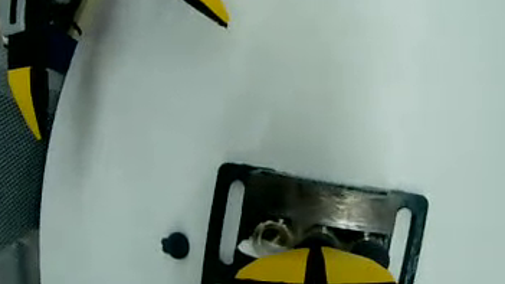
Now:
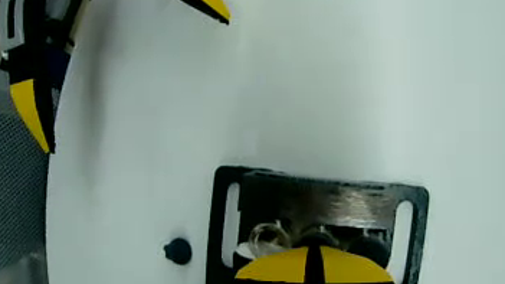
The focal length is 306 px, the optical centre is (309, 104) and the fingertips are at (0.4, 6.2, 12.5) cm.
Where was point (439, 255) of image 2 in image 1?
[437, 261]
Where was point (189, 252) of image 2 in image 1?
[186, 247]
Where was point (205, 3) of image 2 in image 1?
[204, 5]
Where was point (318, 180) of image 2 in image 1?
[322, 182]
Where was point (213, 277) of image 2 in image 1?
[209, 273]
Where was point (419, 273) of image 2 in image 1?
[414, 279]
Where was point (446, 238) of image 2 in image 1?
[443, 247]
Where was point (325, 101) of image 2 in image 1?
[327, 105]
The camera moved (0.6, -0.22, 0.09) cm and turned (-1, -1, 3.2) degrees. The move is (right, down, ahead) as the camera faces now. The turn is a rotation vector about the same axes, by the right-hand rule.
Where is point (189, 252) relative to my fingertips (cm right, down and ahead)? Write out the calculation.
Match in image 1: (186, 247)
Lens distortion: too large to triangulate
Depth by eye ≈ 17.4 cm
Right of the camera ≈ -8.0 cm
Down from the camera ≈ 9.8 cm
From the fingertips = (right, down, depth) − fingertips = (-8.0, 9.8, 17.4) − (0.4, 6.2, 12.5) = (-8.4, 3.6, 4.9) cm
Would the fingertips close on that exact spot? no
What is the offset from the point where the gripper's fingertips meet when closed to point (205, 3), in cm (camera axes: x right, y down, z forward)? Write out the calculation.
Match in image 1: (204, 5)
Lens distortion: too large to triangulate
Depth by eye ≈ 16.5 cm
Right of the camera ≈ -6.1 cm
Down from the camera ≈ -5.9 cm
From the fingertips = (right, down, depth) − fingertips = (-6.1, -5.9, 16.5) − (0.4, 6.2, 12.5) = (-6.5, -12.1, 4.0) cm
Would the fingertips close on that exact spot? no
